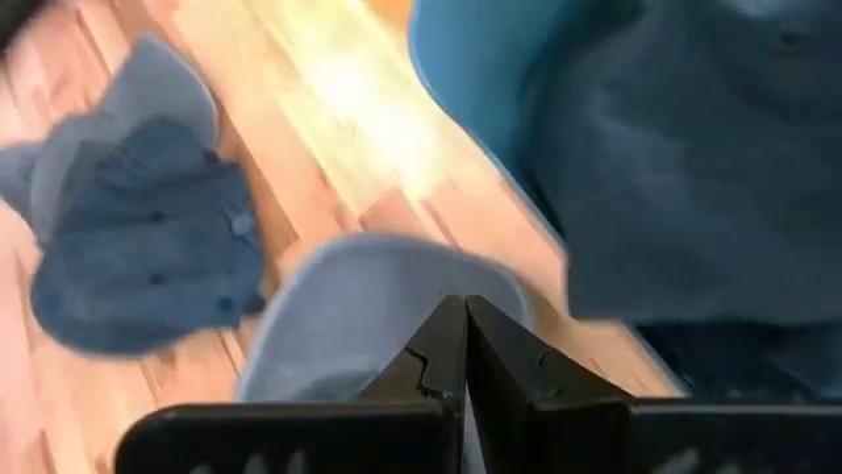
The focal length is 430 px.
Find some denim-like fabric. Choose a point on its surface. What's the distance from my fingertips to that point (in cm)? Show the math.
Where the fingertips would meet: pixel (471, 311), depth ≈ 10.9 cm
Denim-like fabric: pixel (150, 274), depth ≈ 29.5 cm
Ahead = object depth − fingertip depth = 29.5 − 10.9 = 18.6 cm
Right of the fingertips ≈ -20.4 cm
Down from the fingertips ≈ 0.6 cm
Total distance = √(ahead² + right² + down²) = √(18.6² + (-20.4)² + 0.6²) = 27.6 cm
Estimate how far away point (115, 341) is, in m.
0.318
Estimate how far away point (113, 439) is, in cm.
35.0
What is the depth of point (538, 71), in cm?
23.9
